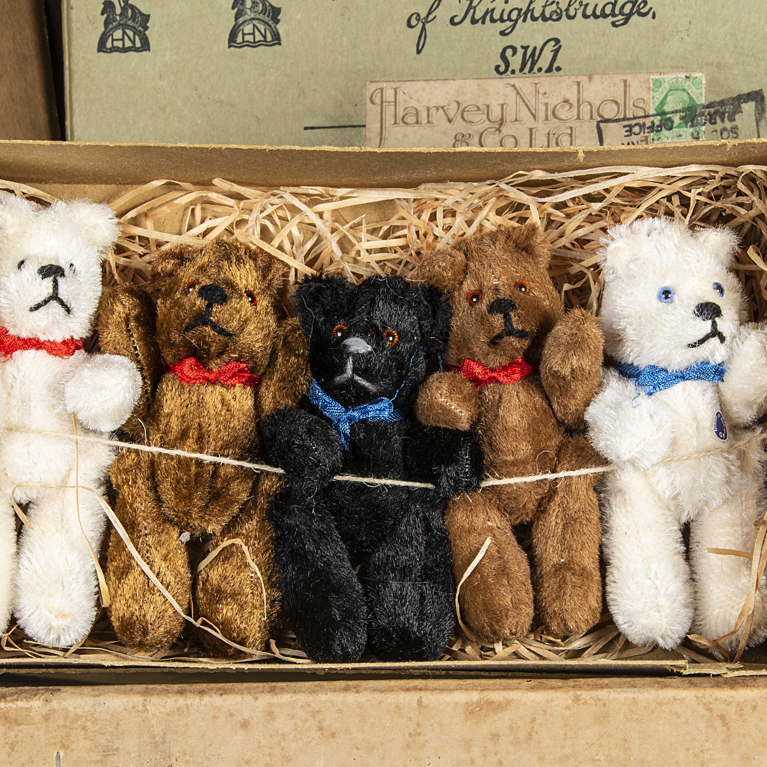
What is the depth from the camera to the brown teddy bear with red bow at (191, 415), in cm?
59.1
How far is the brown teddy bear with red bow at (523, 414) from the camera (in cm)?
59.1
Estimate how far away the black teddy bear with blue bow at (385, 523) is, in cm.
58.4
